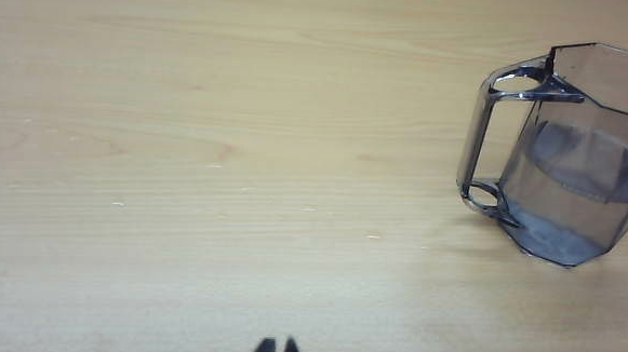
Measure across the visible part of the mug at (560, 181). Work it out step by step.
Physical span ≈ 12.4 cm
Edge pixels: (541, 257), (595, 42)
Span in pixels = √((595 − 541)² + (257 − 42)²) = 222 px
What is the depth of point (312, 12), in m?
0.545
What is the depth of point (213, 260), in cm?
26.0
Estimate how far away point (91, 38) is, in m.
0.439
